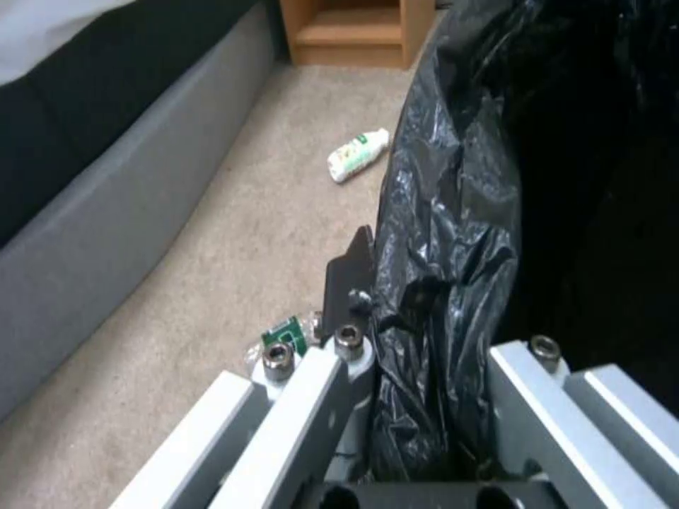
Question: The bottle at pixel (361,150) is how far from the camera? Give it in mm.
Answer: 708 millimetres

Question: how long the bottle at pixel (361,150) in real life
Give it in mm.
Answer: 141 millimetres

